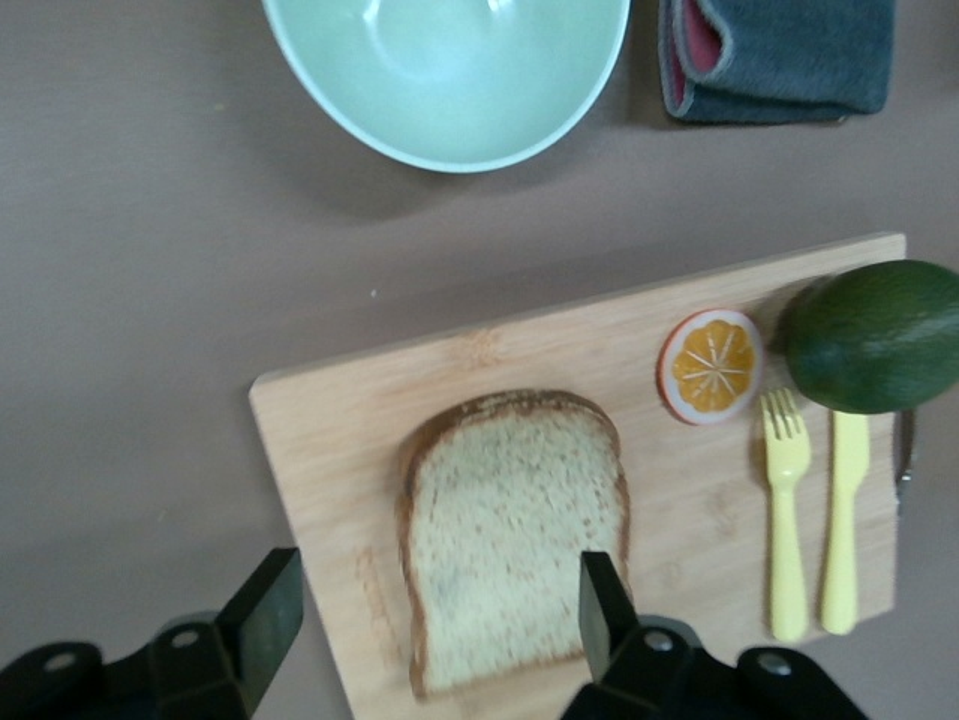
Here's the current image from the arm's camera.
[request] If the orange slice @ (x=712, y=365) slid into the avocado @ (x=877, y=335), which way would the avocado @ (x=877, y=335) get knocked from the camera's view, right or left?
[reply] Right
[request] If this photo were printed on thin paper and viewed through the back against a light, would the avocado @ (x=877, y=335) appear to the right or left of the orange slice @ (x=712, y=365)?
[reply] Left
